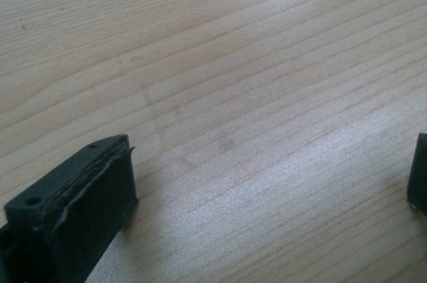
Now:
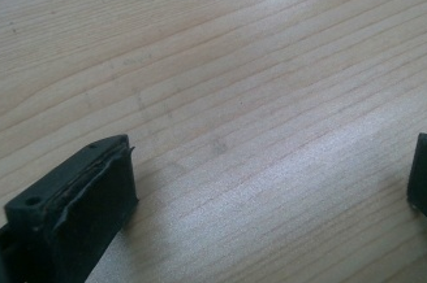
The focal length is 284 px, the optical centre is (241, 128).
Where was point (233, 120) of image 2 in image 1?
[240, 116]
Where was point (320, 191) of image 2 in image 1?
[327, 188]
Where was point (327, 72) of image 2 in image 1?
[334, 70]
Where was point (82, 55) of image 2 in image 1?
[90, 51]
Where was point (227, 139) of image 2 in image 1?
[234, 135]
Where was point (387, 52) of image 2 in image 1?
[394, 51]
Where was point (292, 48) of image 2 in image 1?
[299, 46]
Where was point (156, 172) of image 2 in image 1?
[164, 167]
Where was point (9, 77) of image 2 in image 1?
[18, 72]
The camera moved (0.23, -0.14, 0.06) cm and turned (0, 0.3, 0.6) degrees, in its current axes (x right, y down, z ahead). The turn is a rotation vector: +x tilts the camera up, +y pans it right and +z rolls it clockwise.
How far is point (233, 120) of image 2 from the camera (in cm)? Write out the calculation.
In image 1: (240, 116)
Lens distortion: small
Corrected for the turn = (240, 116) rotated by (0, -0.3, -0.6) degrees = (238, 116)
Shift in x = 238 - 233 = 5 px, too small to triangulate
Depth by eye: about 11.2 cm
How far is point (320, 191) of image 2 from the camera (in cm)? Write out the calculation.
In image 1: (327, 188)
Lens distortion: small
Corrected for the turn = (327, 188) rotated by (0, -0.3, -0.6) degrees = (326, 187)
Shift in x = 326 - 320 = 6 px, too small to triangulate
Depth by eye: about 9.9 cm
